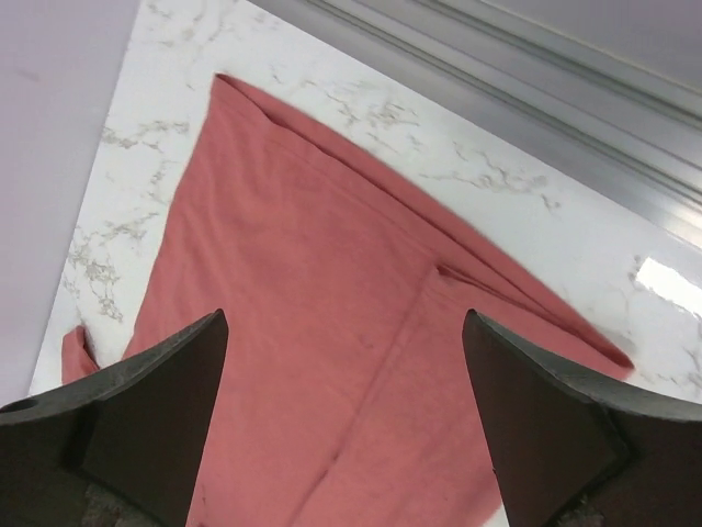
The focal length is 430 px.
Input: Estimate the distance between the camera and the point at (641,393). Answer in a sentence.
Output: The estimated depth of the point at (641,393) from the camera is 8.0 cm.
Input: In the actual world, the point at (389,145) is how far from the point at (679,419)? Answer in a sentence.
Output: The vector from the point at (389,145) to the point at (679,419) has a length of 27.2 cm.
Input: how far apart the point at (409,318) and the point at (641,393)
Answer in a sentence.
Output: The distance of the point at (409,318) from the point at (641,393) is about 22.7 cm.
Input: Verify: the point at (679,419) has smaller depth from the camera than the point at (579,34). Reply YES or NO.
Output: YES.
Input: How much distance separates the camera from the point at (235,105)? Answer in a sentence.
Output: From the lens, the point at (235,105) is about 37.4 cm away.
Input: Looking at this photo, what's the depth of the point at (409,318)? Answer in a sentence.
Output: In this image, the depth of the point at (409,318) is roughly 30.7 cm.
